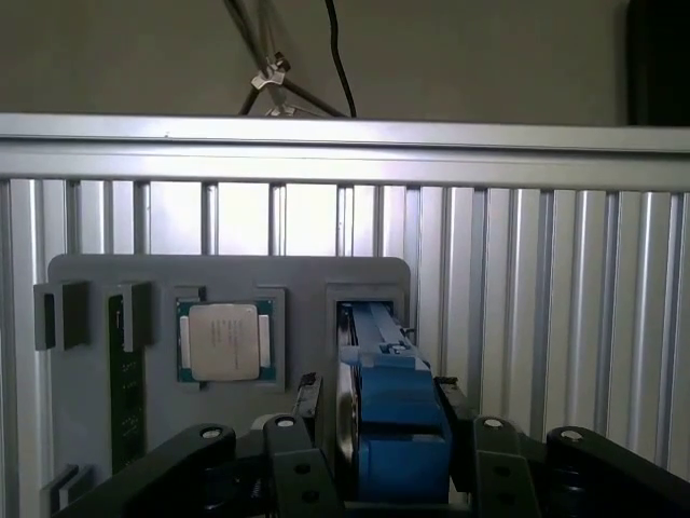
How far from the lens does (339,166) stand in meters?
0.252

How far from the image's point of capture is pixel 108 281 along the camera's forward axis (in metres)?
0.240

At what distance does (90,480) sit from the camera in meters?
0.242

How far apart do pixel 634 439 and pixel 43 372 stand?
1.177 feet

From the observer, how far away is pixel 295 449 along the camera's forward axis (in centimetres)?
9.4

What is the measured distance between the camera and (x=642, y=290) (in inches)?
10.25

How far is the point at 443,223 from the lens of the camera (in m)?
0.255

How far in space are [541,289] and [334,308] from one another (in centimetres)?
12.9

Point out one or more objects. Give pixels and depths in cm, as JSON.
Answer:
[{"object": "grey fixture plate", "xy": [313, 274], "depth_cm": 24.5}, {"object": "disk", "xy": [389, 426], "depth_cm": 10.4}, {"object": "square chip", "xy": [224, 340], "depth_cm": 23.3}]

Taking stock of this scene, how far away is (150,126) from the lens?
0.813 ft

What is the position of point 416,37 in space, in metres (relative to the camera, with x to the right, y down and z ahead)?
(0.186, -0.589, 1.097)

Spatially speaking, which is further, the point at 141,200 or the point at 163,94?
the point at 163,94

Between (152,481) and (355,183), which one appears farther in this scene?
(355,183)

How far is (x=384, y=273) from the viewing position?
24.7 cm

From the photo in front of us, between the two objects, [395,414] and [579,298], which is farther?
[579,298]

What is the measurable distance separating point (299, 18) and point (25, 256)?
1033 mm

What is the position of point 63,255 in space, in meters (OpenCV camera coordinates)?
(-0.161, -0.006, 0.242)

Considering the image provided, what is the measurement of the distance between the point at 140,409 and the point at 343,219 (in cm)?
15.9
